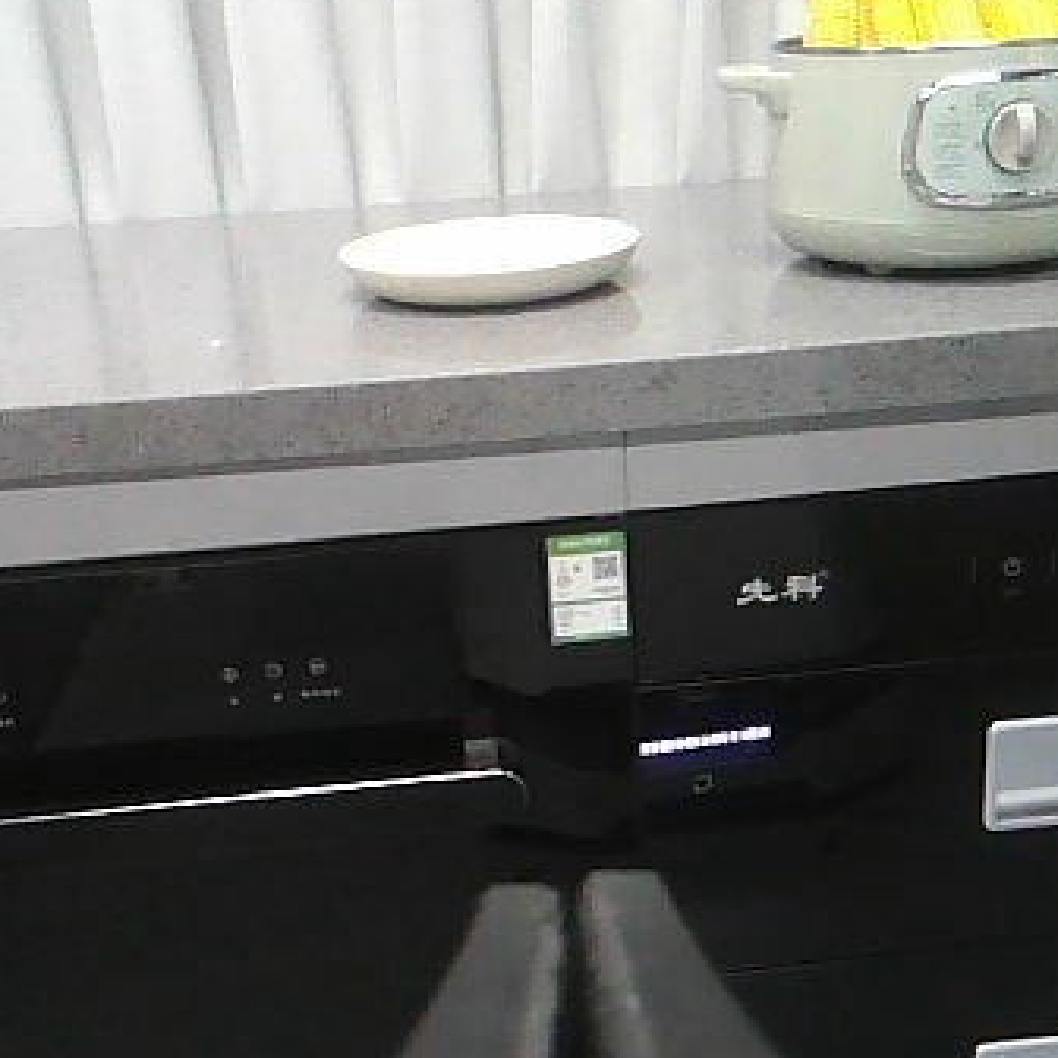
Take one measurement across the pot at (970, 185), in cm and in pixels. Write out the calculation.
Physical size ~ 12.4 cm
Endpoints: (960, 45), (977, 265)
Apparent size = sqrt((977 - 960)**2 + (265 - 45)**2) = 221 px
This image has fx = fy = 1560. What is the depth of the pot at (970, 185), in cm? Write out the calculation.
Depth = focal length * physical size / apparent size = 1560 * 12.4 / 221 = 87.5 cm
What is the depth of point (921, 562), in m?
0.89
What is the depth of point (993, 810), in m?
0.96
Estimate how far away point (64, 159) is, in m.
1.38
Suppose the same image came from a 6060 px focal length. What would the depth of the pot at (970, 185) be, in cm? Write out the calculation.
Depth = focal length * physical size / apparent size = 6060 * 12.4 / 221 = 340.0 cm
